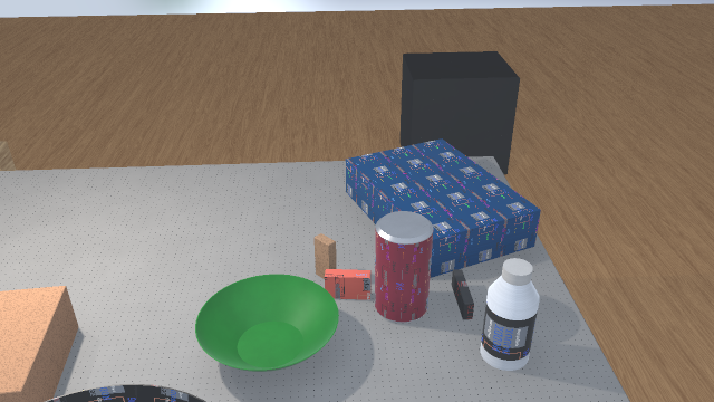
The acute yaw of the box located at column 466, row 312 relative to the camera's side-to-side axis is 86 deg.
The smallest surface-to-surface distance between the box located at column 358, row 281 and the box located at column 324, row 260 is 0.6 inches.
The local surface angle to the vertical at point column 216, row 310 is 44 deg.
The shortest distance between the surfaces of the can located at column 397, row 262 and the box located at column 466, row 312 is 1.5 inches.
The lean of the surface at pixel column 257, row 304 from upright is 48 deg.
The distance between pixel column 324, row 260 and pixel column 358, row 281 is 2.4 inches.
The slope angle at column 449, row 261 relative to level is 90 deg.
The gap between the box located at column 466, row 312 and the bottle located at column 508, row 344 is 1.4 inches.
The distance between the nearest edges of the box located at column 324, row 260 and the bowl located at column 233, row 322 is 2.0 inches.
